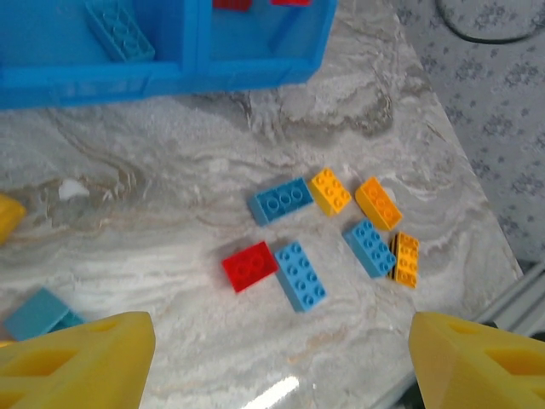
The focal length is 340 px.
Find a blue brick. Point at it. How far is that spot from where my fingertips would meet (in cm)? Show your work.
Where the fingertips would meet: pixel (281, 330), depth ≈ 9.3 cm
Blue brick: pixel (119, 30), depth ≈ 31.6 cm
Ahead = object depth − fingertip depth = 31.6 − 9.3 = 22.3 cm
Right of the fingertips ≈ -15.1 cm
Down from the fingertips ≈ -20.2 cm
Straight-line distance = √(ahead² + right² + down²) = √(22.3² + (-15.1)² + (-20.2)²) = 33.7 cm
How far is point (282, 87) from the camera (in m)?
0.419
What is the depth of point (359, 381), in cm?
34.3
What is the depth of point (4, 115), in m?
0.267
